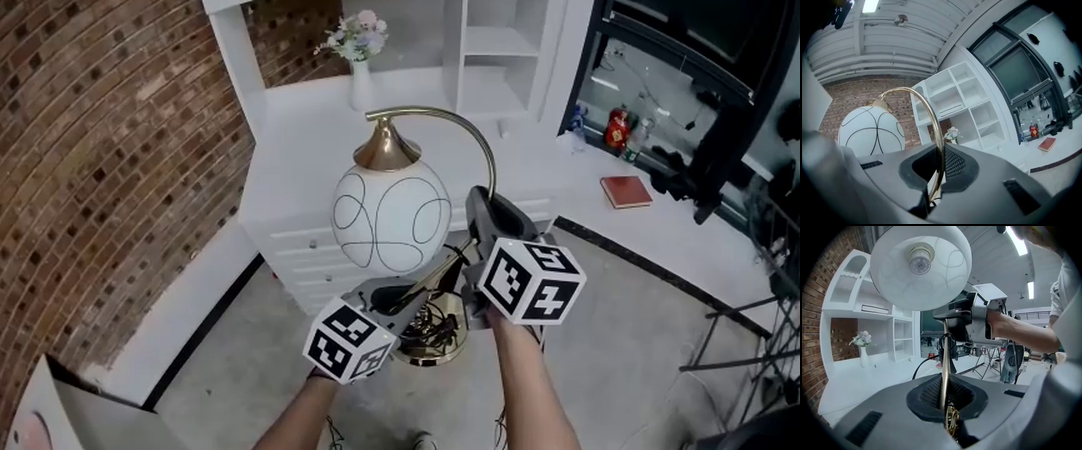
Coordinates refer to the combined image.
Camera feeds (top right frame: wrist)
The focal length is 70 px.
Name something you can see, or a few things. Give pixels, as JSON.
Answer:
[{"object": "stem", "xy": [938, 176]}]

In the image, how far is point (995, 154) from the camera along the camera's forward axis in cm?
41.4

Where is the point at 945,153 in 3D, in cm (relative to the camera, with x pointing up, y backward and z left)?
(-6.9, -9.6, -0.5)

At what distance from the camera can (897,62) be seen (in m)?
0.985

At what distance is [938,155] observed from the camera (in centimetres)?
9.5

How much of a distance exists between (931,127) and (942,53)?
67.77 inches

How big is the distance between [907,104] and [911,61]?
860mm

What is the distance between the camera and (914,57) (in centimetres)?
126.6

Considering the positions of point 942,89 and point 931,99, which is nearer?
point 931,99

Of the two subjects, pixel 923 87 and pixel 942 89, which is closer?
pixel 923 87

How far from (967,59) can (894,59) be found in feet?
4.485

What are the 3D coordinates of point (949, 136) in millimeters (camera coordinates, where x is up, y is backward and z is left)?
(-315, -774, -90)

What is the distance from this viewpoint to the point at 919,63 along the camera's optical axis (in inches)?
45.49

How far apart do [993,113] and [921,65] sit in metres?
1.672

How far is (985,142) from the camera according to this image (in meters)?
0.694

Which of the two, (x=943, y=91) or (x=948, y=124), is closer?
(x=943, y=91)

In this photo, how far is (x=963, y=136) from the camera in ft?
4.121

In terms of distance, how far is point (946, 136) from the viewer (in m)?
0.817
